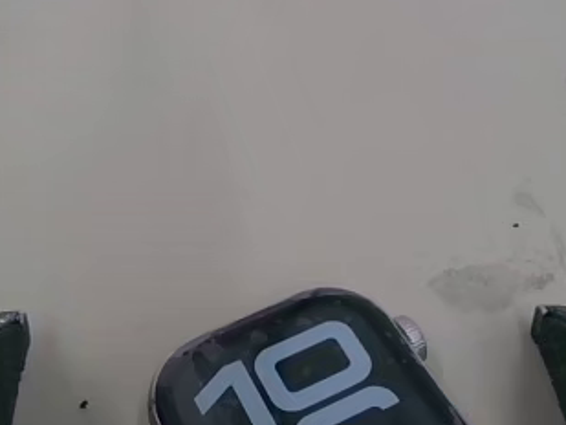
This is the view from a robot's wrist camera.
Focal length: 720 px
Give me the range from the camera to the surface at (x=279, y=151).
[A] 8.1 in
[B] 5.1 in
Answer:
[B] 5.1 in
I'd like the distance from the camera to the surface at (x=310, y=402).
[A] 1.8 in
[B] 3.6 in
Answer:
[B] 3.6 in
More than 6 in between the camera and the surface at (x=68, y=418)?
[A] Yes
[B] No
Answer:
[B] No
